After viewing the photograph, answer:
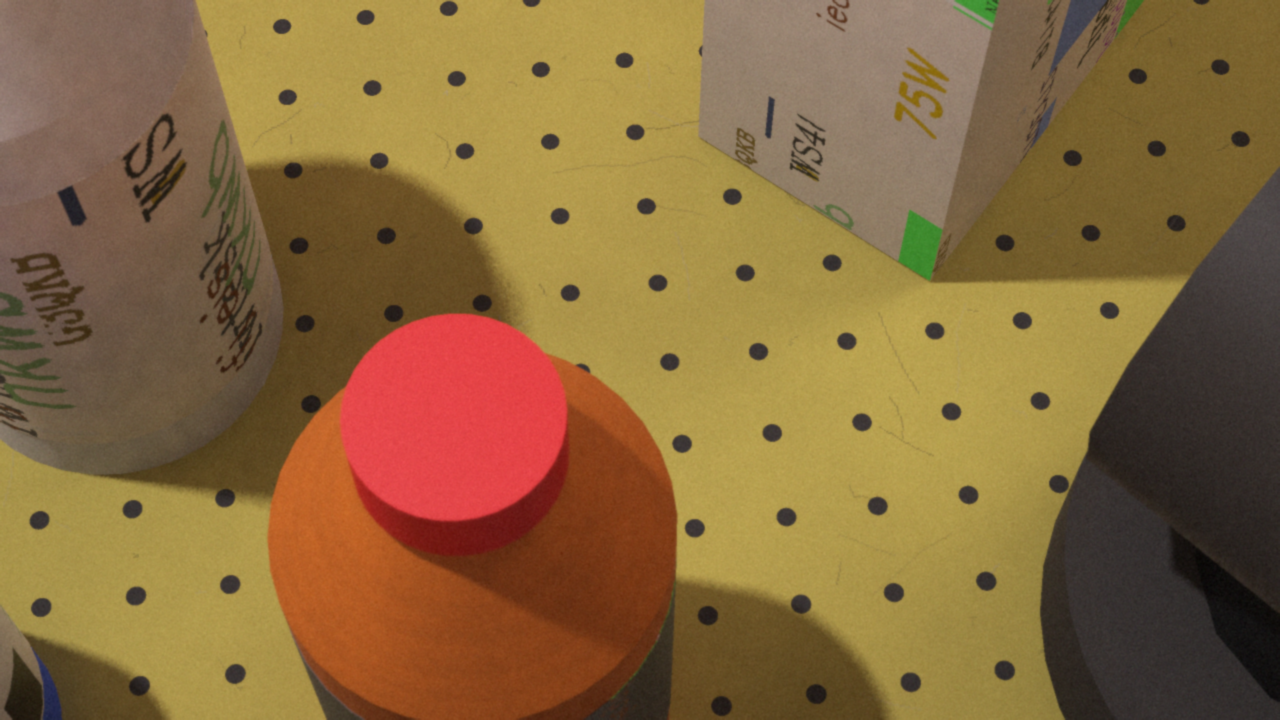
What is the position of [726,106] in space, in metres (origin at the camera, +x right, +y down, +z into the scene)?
(0.017, -0.050, 0.461)

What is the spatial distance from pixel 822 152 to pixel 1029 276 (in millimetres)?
51

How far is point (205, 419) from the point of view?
1.449 feet

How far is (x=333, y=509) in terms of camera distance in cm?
32.7

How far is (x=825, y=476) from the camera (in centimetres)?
44.7

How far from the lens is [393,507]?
303 millimetres

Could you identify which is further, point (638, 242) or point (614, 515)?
point (638, 242)

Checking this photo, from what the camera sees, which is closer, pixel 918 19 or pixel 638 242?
pixel 918 19

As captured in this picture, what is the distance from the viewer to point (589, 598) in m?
0.328

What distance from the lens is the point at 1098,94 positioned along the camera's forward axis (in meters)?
0.484

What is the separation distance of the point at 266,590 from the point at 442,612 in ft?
0.405

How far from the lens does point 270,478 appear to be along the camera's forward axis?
44.7 cm

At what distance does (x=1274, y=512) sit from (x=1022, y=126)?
0.142 meters

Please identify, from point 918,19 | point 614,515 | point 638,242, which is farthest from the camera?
point 638,242

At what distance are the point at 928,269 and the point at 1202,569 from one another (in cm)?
9.1

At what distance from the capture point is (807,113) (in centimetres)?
44.3

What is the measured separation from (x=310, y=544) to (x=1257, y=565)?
13.7cm

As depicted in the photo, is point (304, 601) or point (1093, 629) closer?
point (304, 601)

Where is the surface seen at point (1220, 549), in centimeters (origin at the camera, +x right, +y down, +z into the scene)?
(8.7, 2.8, 34.9)

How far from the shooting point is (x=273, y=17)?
0.492 metres

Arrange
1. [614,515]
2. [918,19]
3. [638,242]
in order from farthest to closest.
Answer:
1. [638,242]
2. [918,19]
3. [614,515]

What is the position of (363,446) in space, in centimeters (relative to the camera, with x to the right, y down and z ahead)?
(-3.6, 1.1, 30.6)

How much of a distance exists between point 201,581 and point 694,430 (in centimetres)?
9.8
